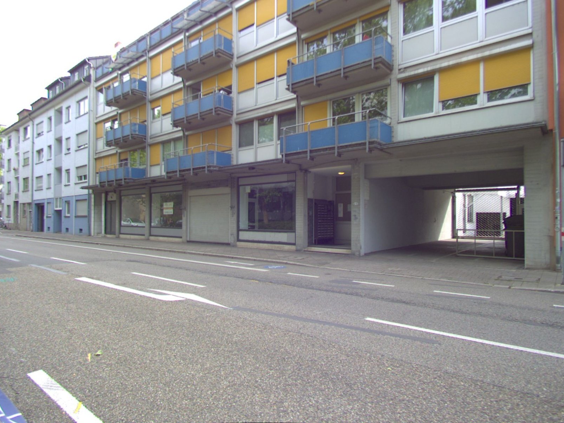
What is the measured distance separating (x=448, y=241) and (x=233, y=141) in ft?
44.9

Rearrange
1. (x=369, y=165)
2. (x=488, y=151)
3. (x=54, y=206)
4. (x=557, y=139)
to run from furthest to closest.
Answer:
1. (x=54, y=206)
2. (x=369, y=165)
3. (x=488, y=151)
4. (x=557, y=139)

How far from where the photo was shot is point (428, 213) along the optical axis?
64.8 feet

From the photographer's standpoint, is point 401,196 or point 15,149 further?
point 15,149

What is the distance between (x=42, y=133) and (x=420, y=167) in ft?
127

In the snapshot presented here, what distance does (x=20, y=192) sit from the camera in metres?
39.6

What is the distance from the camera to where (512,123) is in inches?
402

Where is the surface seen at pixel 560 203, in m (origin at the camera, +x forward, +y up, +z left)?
(9.24, 0.21, -7.01)

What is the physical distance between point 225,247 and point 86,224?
664 inches

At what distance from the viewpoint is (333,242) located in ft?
53.8

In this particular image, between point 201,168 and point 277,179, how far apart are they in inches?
154

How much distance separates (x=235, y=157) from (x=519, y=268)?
12.1 m

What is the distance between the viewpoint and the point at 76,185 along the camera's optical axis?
29.2m

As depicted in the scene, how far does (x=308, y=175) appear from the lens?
14.9 metres

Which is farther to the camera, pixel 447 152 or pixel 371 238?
pixel 371 238

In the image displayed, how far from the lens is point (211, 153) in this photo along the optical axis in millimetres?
16292

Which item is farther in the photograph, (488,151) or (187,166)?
(187,166)

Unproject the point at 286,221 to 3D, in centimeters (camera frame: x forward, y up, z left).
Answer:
(2736, -75, -31)

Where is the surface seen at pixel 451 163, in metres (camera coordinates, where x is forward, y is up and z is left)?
(11.72, 1.53, -5.48)

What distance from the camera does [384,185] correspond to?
14987 millimetres

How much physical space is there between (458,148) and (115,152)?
2240cm

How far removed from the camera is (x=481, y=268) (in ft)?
34.1

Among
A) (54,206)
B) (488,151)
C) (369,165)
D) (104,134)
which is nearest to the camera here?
(488,151)
